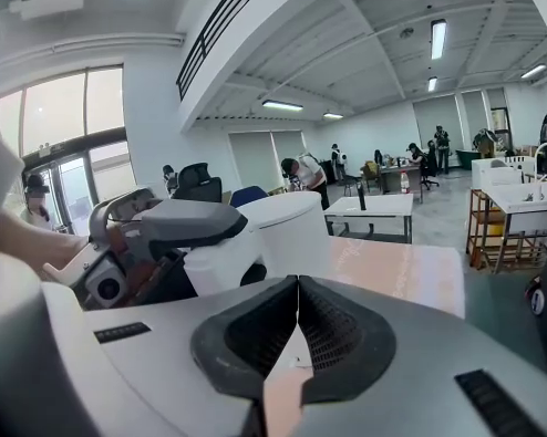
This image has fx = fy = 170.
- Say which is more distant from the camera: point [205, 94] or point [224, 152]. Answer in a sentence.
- It would be point [224, 152].
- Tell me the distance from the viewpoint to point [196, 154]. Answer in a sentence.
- Point [196, 154] sits about 3.68 meters away.
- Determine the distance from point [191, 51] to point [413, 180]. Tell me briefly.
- About 5.14 meters.
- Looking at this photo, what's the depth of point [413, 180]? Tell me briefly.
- Close to 2.59 meters.
